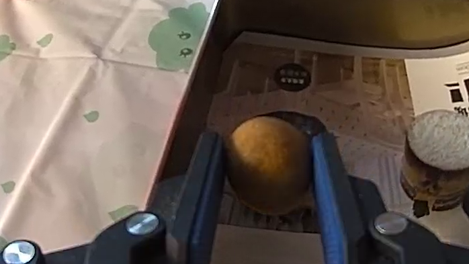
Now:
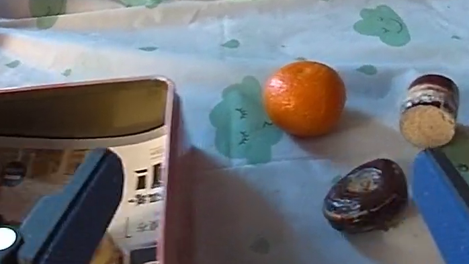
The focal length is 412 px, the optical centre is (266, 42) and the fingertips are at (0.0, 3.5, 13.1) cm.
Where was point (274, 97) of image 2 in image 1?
out of view
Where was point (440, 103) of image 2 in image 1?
out of view
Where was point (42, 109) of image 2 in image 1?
[328, 8]
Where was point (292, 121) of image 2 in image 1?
out of view
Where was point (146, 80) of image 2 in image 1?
out of view
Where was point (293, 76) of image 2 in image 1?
out of view
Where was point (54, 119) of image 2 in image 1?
[338, 21]
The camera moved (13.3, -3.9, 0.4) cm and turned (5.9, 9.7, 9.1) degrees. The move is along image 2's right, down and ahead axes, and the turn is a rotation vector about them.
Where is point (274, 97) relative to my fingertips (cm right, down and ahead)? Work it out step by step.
Same point in image 1: out of view, so can't triangulate
Depth ~ 22.4 cm
Right of the camera = (x - centre x) * depth / focal length = (274 - 266) * 22.4 / 412 = 0.4 cm
Down from the camera = (y - centre y) * depth / focal length = (97 - 42) * 22.4 / 412 = 3.0 cm
From the fingertips = (right, down, depth) - fingertips = (0.4, 3.0, 22.4) - (0.0, 3.5, 13.1) = (0.4, -0.5, 9.3) cm
Would closing now pinch that exact spot? no
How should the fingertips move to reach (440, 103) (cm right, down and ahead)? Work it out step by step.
Same point in image 1: out of view, so can't triangulate
Depth ~ 20.1 cm
Right of the camera ~ 9.1 cm
Down from the camera ~ 3.2 cm
From the fingertips = (right, down, depth) - fingertips = (9.1, 3.2, 20.1) - (0.0, 3.5, 13.1) = (9.1, -0.3, 7.0) cm
Would closing now pinch that exact spot? no
